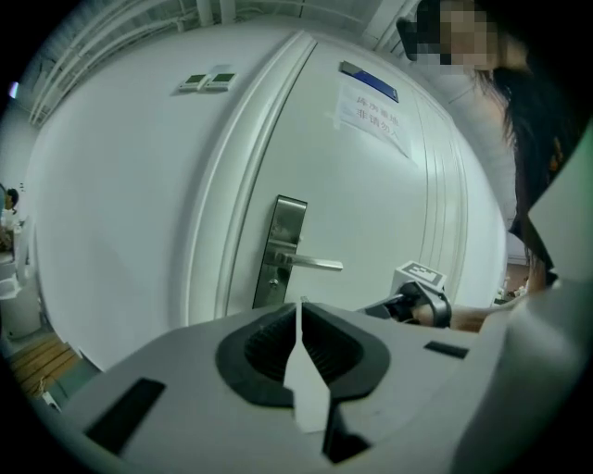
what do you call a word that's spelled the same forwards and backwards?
it's called a palindrome.

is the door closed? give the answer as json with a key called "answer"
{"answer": "yes"}

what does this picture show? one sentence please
it's a fisheye shot from a gripper facing a closed white door with a metal handle, with a person standing on the right.

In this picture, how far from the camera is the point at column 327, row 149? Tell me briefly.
Looks like 33.5 cm.

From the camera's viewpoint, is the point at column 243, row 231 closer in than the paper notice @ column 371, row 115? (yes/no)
Yes.

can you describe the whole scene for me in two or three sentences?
a fisheye view shows a closed white door with a silver handle, a blue sign and a paper notice, next to a plain white wall with two small switch panels. the grey and black body of a gripper fills the bottom of the view. a person with dark hair and a blurred-out face is on the right, and part of another person can be seen at the far left edge.

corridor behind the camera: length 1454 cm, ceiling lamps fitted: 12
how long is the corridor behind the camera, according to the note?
the corridor is 1454 cm long.

